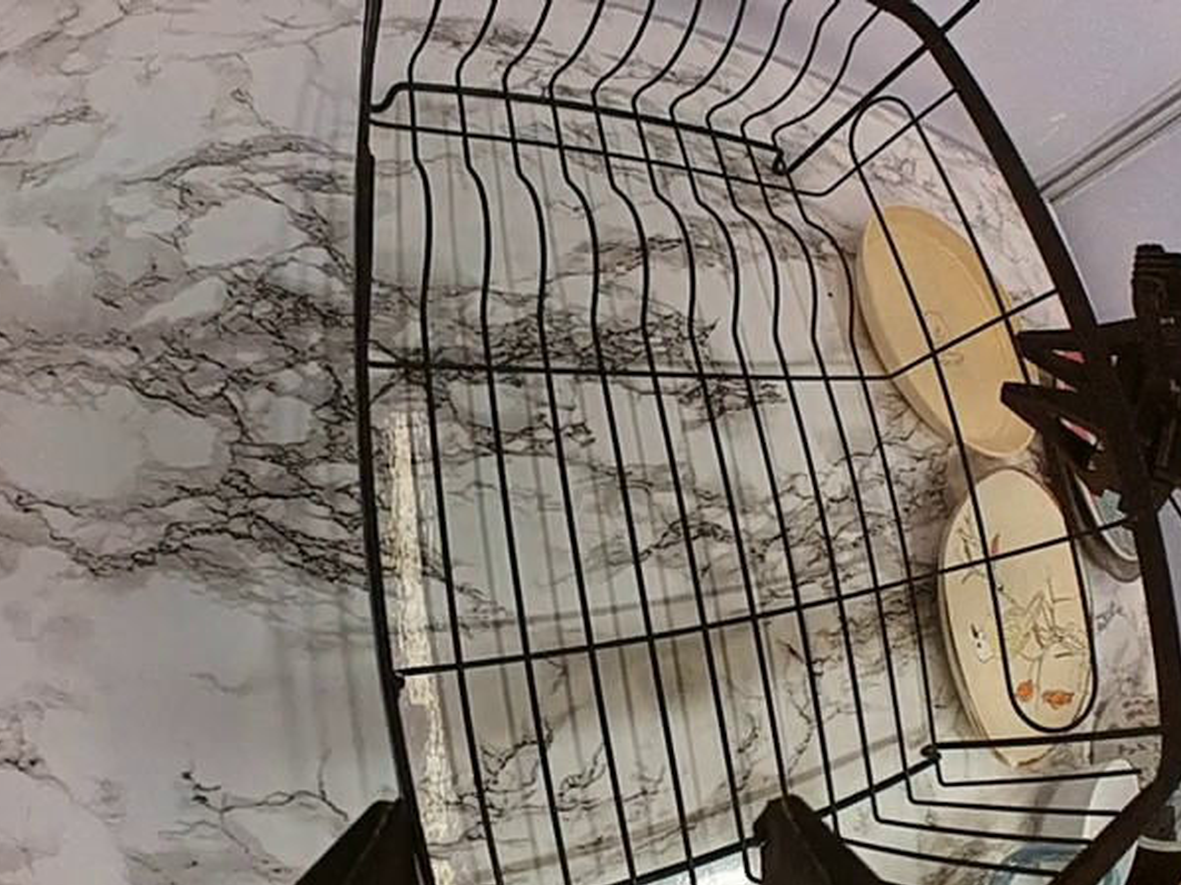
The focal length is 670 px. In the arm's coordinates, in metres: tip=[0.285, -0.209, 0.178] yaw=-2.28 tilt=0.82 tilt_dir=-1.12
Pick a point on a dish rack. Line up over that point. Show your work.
Dish rack: pixel (654, 484)
Spot straight below the gripper: (420, 751)
Error right in the picture ≈ 0.104 m
Error up in the picture ≈ 0.118 m
Picture right, in the arm's axes = (cos(yaw), sin(yaw)) = (cos(-2.28), sin(-2.28)) = (-0.651, -0.759)
Picture up, in the arm's axes = (-sin(yaw), cos(yaw)) = (0.759, -0.651)
Move = error right × picture right + error up × picture up = 0.104 × (-0.651, -0.759) + 0.118 × (0.759, -0.651) = (0.022, -0.156) m
Target = tip + move = (0.285, -0.209) + (0.022, -0.156) = (0.307, -0.365) m
Distance to move = √(0.022² + (-0.156)²) = 0.158 m
Lined up before moving (within 0.02 m)? 0.158 ≥ 0.02, so no
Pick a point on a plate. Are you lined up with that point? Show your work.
Plate: pixel (1035, 662)
Spot straight below the gripper: (420, 751)
Error right in the picture ≈ 0.401 m
Error up in the picture ≈ 0.019 m
Picture right, in the arm's axes = (cos(yaw), sin(yaw)) = (cos(-2.28), sin(-2.28)) = (-0.651, -0.759)
Picture up, in the arm's axes = (-sin(yaw), cos(yaw)) = (0.759, -0.651)
Move = error right × picture right + error up × picture up = 0.401 × (-0.651, -0.759) + 0.019 × (0.759, -0.651) = (-0.247, -0.317) m
Target = tip + move = (0.285, -0.209) + (-0.247, -0.317) = (0.038, -0.526) m
Distance to move = √((-0.247)² + (-0.317)²) = 0.402 m
Lined up (within 0.02 m)? 0.402 ≥ 0.02, so no
